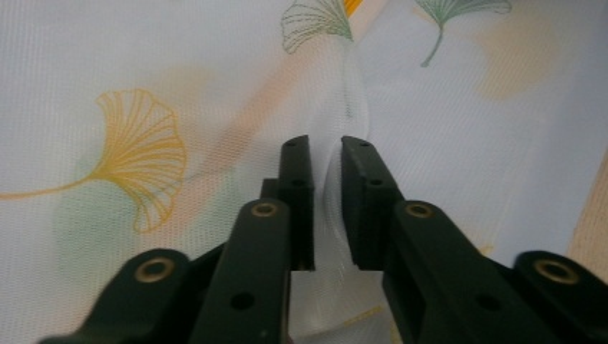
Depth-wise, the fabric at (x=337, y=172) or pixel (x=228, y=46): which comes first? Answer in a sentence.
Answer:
The fabric at (x=337, y=172) is the nearer one.
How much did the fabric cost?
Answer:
I can't tell the fabric's price from the photo.
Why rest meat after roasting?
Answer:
Resting helps the meat keep more of its juices when it is sliced.
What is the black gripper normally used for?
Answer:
Grasping and holding objects
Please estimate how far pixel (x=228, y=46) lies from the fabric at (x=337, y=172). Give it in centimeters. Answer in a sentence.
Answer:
It comes to 7.2 centimetres.
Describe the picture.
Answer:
Black gripper jaws are positioned around a fold in a thin white material printed with yellow and green ginkgo leaves, with a tan surface at the right edge.
